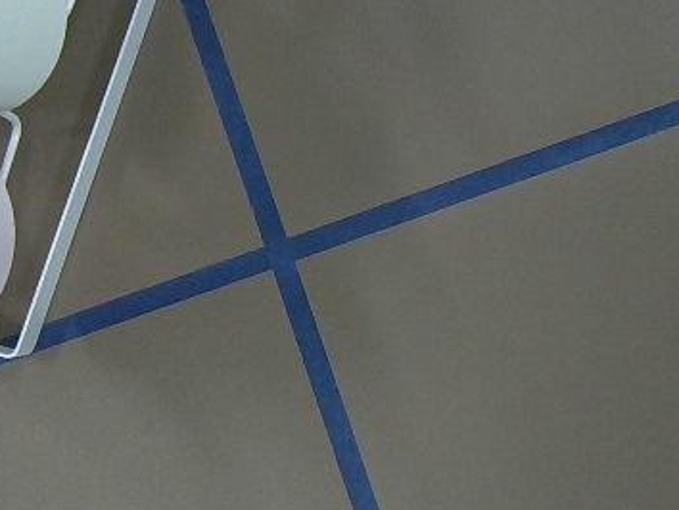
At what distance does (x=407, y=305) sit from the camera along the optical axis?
14.23 inches

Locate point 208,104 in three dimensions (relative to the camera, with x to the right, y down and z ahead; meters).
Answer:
(-0.054, -0.062, 0.374)

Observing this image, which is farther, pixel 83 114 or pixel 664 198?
pixel 83 114

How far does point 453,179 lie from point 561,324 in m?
0.073

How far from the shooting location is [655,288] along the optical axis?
0.350 m

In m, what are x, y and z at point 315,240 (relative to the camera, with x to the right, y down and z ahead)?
(-0.010, -0.006, 0.367)

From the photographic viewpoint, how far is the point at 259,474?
366 mm

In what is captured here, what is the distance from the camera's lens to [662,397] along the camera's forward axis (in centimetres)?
34.8

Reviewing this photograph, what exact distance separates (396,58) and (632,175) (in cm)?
10.8

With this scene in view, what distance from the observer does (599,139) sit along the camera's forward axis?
0.355m

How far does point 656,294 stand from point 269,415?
0.537 feet

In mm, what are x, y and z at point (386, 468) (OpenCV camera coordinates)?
(19, 86, 360)

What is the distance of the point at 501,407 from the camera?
0.356 meters

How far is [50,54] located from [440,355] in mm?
182

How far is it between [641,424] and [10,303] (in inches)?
10.27

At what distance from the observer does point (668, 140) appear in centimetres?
35.1

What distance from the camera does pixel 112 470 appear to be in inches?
14.68

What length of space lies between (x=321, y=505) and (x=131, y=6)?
219mm

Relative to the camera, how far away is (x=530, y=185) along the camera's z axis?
35.7cm

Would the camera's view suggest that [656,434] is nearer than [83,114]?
Yes
